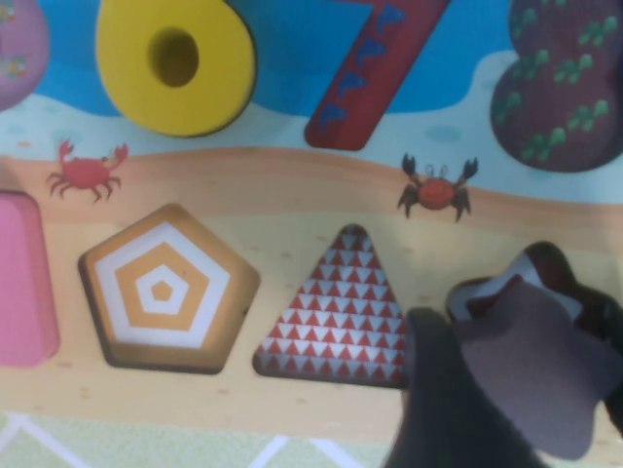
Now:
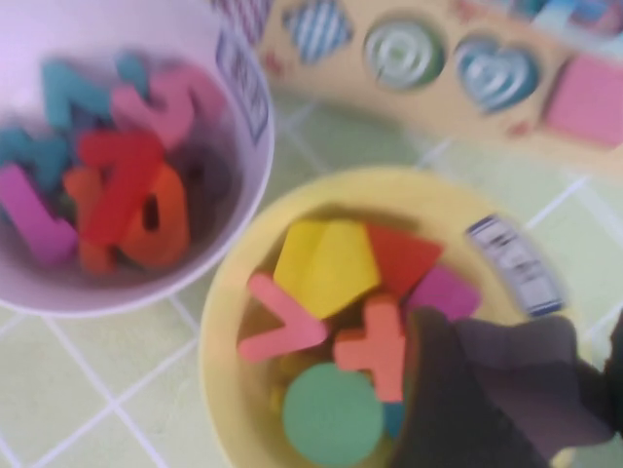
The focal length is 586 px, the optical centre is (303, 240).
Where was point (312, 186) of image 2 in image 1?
out of view
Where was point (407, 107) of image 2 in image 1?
out of view
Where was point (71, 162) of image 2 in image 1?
out of view
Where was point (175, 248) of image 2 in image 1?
out of view
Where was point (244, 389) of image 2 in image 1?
out of view
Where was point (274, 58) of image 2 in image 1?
out of view
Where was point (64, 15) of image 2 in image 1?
out of view
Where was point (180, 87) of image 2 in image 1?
out of view
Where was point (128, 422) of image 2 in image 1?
out of view
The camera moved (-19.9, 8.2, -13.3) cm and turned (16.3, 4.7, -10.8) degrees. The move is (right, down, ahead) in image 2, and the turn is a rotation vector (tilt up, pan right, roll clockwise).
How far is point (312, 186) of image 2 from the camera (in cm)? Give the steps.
Same point in image 1: out of view, so can't triangulate
Depth by eye: about 20.6 cm
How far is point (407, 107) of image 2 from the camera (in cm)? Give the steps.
Same point in image 1: out of view, so can't triangulate
Depth by eye: about 26.3 cm
